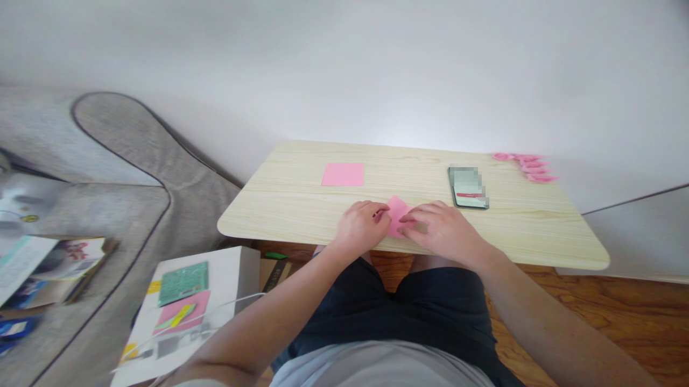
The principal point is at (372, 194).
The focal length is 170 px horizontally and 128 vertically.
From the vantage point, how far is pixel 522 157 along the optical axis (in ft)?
1.601

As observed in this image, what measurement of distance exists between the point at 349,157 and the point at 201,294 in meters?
0.695

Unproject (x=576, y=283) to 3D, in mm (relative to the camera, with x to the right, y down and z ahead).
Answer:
(1149, 664, 962)

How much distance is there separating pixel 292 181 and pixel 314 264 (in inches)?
10.60

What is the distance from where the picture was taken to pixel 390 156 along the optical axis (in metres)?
0.496

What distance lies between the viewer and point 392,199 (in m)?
0.375

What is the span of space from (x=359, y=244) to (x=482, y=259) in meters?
0.173

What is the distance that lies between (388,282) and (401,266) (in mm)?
143

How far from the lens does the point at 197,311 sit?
468mm

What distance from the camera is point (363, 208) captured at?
0.296 metres

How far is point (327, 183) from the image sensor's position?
0.426m

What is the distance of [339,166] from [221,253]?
1.868 ft

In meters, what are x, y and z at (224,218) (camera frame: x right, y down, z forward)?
(-0.319, 0.068, 0.367)

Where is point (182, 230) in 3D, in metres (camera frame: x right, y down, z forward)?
(-0.665, 0.167, 0.593)

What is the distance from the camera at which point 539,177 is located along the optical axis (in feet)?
1.470

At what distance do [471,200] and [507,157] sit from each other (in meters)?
0.261

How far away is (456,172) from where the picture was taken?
44.3 centimetres

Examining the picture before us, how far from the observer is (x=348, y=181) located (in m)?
0.430
